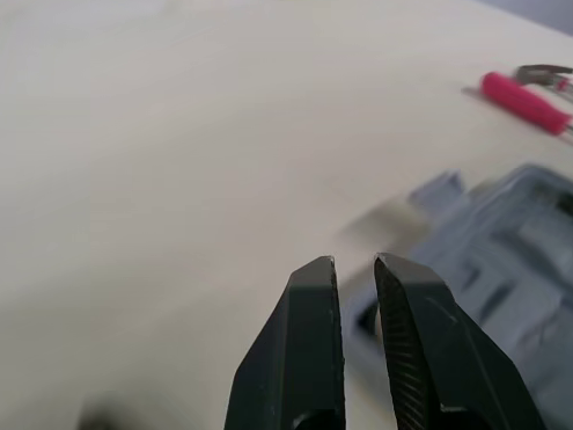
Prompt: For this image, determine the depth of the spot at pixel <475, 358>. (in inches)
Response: About 2.5 inches.

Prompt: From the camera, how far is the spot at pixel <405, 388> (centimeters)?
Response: About 7.2 centimeters.

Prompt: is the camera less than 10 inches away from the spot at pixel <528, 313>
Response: Yep.

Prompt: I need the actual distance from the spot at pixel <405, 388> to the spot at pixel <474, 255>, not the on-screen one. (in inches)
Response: About 6.4 inches.

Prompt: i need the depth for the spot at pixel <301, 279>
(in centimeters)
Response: About 8.3 centimeters.

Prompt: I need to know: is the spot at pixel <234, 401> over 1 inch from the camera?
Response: Yep.

